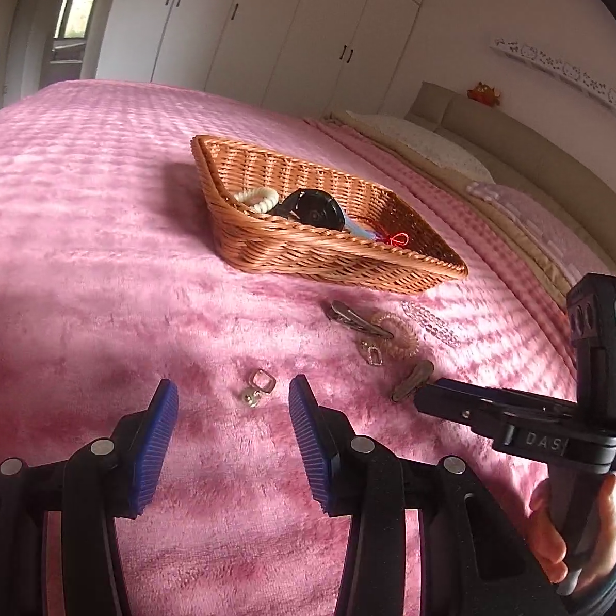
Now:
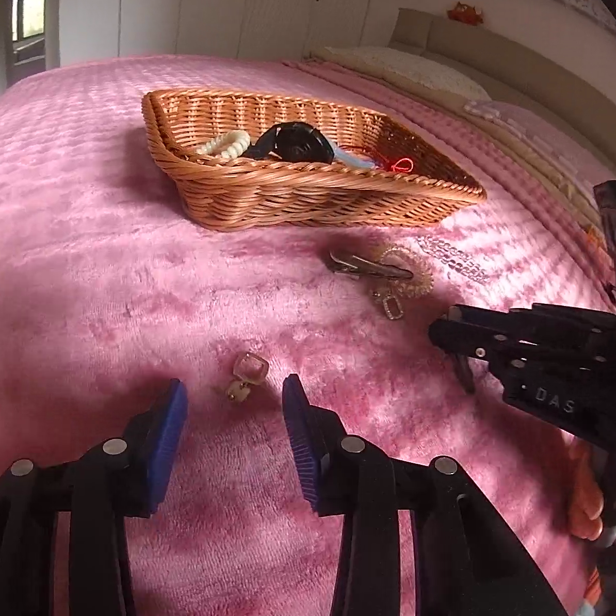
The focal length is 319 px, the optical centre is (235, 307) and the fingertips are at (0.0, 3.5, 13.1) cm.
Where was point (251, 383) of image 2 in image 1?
[261, 392]
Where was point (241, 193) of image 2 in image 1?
[271, 243]
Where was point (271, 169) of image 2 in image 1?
[299, 229]
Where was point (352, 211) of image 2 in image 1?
[351, 273]
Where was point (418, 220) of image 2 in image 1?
[405, 287]
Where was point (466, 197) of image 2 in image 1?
[449, 272]
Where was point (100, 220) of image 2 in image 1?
[143, 240]
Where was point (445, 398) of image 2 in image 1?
[410, 429]
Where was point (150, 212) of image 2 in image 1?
[186, 243]
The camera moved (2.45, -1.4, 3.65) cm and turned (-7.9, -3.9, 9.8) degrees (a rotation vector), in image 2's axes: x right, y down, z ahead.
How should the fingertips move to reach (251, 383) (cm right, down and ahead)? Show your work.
Same point in image 1: (261, 392)
Lens distortion: small
Without the rotation = (261, 392) rotated by (7.9, 3.9, -9.8) degrees = (292, 340)
Parallax in y = 340 - 383 = -43 px
Pixels from centre = 340 - 307 = 33 px
Depth = (focal length * move down - pixels from centre * move ahead) / parallax = (319 * (-1.4) - 33 * 3.65) / (-43) = (-446.6 - 120.45) / (-43) = -567.05 / (-43) = 13.2 cm
Right of the camera = (x - centre x) * depth / focal length = (251 - 235) * 13.2 / 319 = 0.7 cm
Down from the camera = (y - centre y) * depth / focal length = (383 - 307) * 13.2 / 319 = 3.1 cm
Offset = (right, down, depth) - fingertips = (0.7, 3.1, 13.2) - (0.0, 3.5, 13.1) = (0.7, -0.4, 0.1) cm
Between the fingers? yes
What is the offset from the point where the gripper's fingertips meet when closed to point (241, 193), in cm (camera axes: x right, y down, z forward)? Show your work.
Same point in image 1: (271, 243)
Lens distortion: small
Without the rotation = (271, 243) rotated by (7.9, 3.9, -9.8) degrees = (279, 188)
Parallax in x = 279 - 241 = 38 px
Pixels from centre = 279 - 235 = 44 px
Depth = (focal length * move right - pixels from centre * move ahead) / parallax = (319 * 2.45 - 44 * 3.65) / 38 = (781.55 - 160.6) / 38 = 620.95 / 38 = 16.3 cm
Right of the camera: about 0.3 cm
Down from the camera: about -6.1 cm
Offset = (right, down, depth) - fingertips = (0.3, -6.1, 16.3) - (0.0, 3.5, 13.1) = (0.3, -9.6, 3.2) cm
Between the fingers? no
